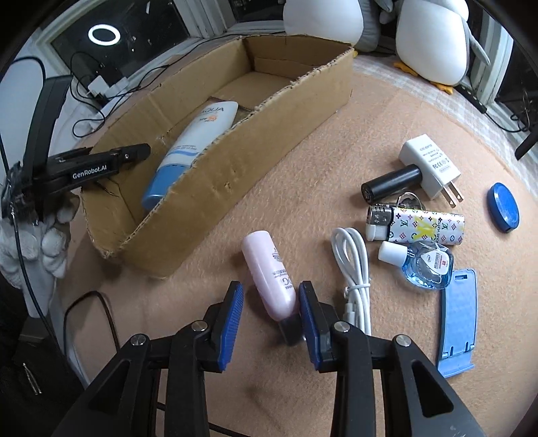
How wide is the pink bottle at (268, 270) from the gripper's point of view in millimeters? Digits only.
19

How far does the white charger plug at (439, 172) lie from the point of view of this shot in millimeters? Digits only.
109

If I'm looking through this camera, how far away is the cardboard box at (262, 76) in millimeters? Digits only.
215

